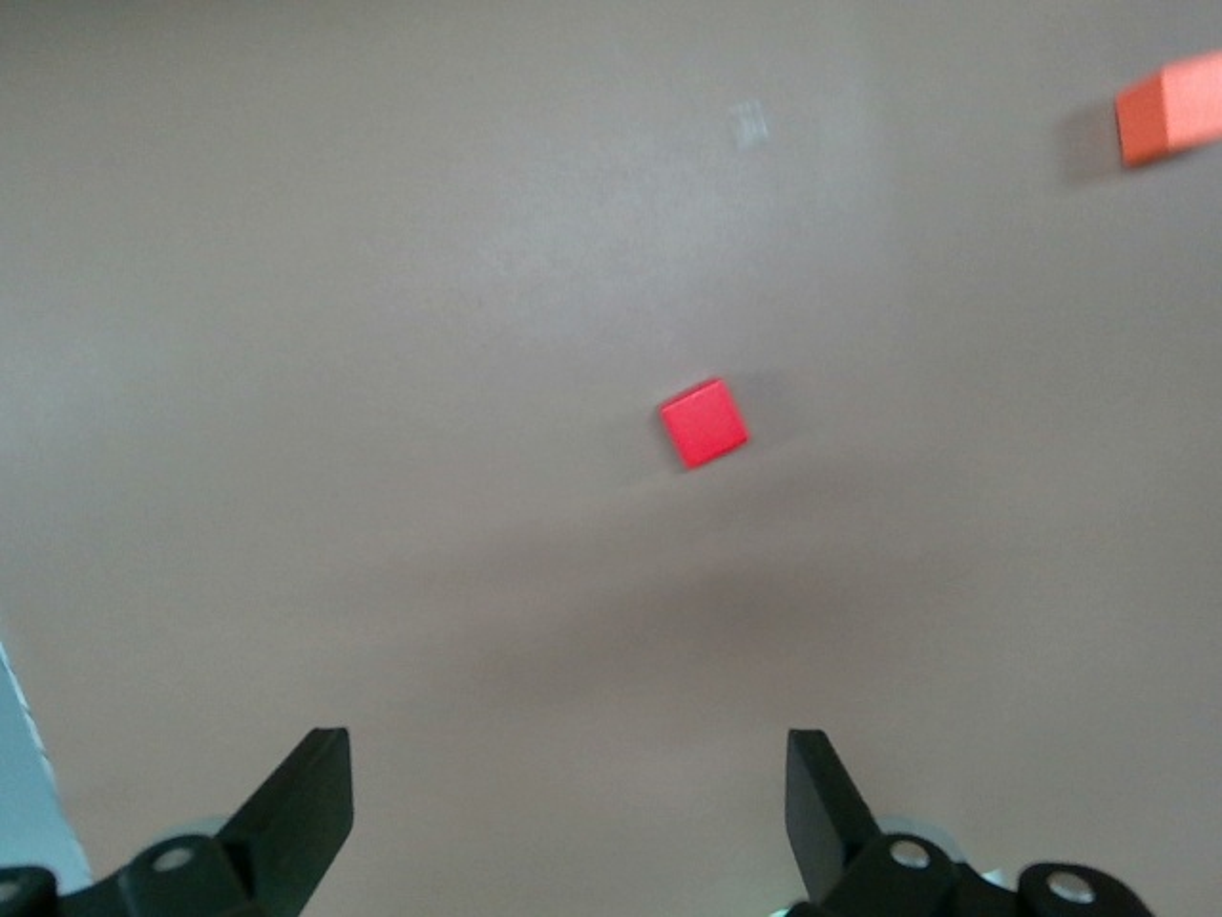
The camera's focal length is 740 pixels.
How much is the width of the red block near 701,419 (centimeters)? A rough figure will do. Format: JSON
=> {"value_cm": 5}
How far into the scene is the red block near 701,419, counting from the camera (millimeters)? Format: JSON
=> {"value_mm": 524}
